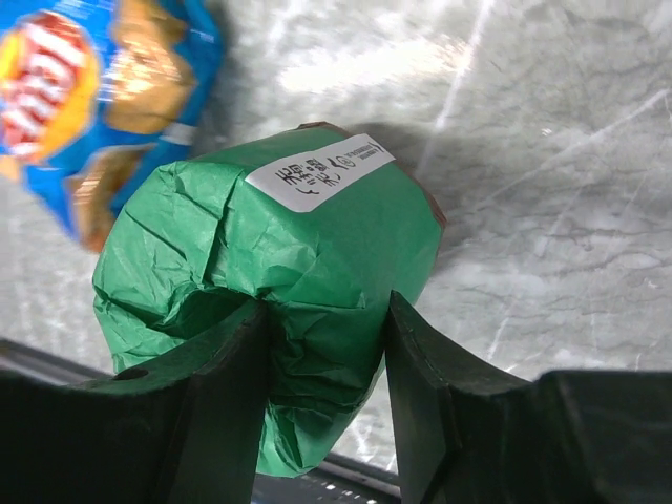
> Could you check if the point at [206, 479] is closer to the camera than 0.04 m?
No
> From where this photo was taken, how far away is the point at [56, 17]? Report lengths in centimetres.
25.6 cm
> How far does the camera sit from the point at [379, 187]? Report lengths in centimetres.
15.7 cm
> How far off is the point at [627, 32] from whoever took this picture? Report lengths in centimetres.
16.9 cm
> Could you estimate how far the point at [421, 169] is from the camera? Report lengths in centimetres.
22.8 cm
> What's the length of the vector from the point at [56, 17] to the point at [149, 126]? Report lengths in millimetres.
103 mm
